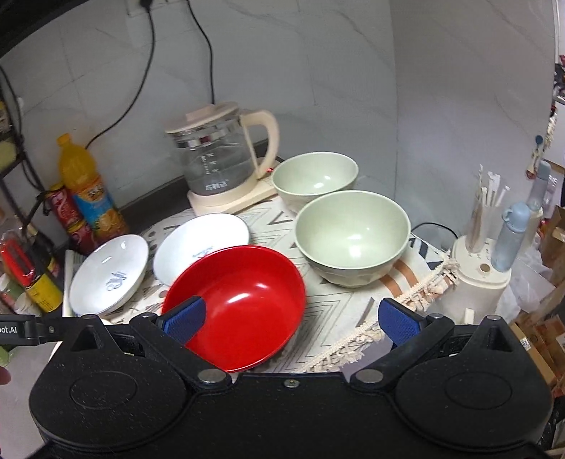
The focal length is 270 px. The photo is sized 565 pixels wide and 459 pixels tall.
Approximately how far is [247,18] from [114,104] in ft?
1.194

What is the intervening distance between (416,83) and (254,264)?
851 millimetres

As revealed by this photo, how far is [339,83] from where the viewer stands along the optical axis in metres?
0.709

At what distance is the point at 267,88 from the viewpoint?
0.617 meters

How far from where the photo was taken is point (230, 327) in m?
0.307

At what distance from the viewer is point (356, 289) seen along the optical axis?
1.109ft

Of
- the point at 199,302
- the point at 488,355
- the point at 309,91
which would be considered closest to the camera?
the point at 488,355

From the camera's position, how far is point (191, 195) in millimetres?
570

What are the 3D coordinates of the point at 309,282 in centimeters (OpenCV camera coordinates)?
(3.7, 7.3, 36.2)

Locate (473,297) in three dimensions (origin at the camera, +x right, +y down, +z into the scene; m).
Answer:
(0.522, 0.186, 0.576)

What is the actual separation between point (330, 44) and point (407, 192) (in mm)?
697

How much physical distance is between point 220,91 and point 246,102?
78 mm

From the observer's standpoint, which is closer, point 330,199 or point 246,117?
point 330,199

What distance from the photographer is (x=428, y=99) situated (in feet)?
2.408

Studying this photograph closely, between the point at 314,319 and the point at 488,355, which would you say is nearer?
the point at 488,355

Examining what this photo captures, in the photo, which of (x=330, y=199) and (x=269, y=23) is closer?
(x=330, y=199)

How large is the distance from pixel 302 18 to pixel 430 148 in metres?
0.632

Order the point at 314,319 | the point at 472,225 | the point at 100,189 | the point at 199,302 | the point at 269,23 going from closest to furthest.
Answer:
the point at 199,302 < the point at 314,319 < the point at 100,189 < the point at 269,23 < the point at 472,225

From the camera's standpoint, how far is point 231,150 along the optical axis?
0.462 metres

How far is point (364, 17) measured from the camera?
615 mm

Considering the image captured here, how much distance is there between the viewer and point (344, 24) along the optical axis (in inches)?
23.77

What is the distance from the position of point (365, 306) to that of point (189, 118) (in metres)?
0.434

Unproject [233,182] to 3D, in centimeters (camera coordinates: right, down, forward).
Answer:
(-9.1, -8.9, 48.8)
